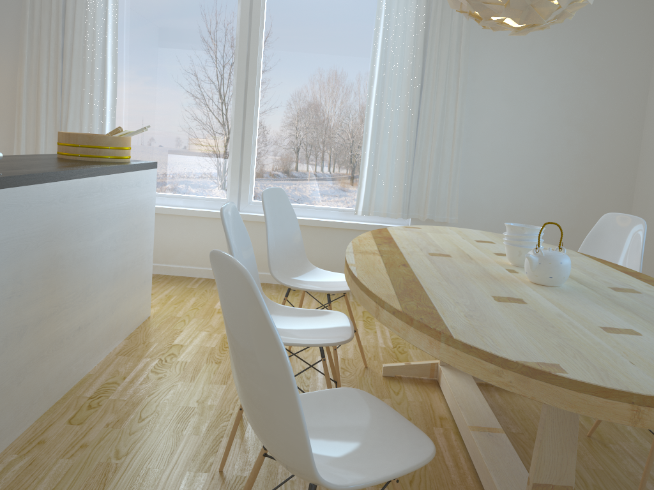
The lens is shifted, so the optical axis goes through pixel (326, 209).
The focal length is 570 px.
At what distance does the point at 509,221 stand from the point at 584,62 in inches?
51.9

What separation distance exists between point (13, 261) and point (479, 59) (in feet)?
11.5

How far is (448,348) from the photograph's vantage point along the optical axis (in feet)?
4.23

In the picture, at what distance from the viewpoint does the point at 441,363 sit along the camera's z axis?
2.79 metres

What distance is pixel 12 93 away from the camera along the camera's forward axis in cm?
437

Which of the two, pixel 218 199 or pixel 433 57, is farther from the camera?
pixel 218 199

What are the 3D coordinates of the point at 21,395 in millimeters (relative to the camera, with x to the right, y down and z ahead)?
(-1101, 672, 2036)

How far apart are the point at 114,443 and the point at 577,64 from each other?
3.98 meters

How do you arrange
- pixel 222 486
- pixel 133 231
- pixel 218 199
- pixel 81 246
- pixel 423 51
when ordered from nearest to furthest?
pixel 222 486 < pixel 81 246 < pixel 133 231 < pixel 423 51 < pixel 218 199

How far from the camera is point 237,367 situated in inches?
47.4

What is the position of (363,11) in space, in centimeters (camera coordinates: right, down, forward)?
(28, -152, 434)

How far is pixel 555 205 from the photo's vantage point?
14.4 ft

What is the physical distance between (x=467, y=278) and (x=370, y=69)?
272 centimetres

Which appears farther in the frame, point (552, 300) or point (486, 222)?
point (486, 222)

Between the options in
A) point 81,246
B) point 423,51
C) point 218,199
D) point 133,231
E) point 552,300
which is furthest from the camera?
point 218,199

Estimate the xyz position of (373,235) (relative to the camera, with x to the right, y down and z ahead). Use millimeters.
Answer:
(221, 124, 2658)

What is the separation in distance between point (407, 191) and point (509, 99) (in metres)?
1.05

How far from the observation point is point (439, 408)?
99.8 inches

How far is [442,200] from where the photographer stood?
4321 millimetres

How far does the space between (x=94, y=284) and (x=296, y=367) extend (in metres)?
1.06

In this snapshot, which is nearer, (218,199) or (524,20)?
(524,20)

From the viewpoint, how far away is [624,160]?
14.3 feet

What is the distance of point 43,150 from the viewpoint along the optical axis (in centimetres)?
432
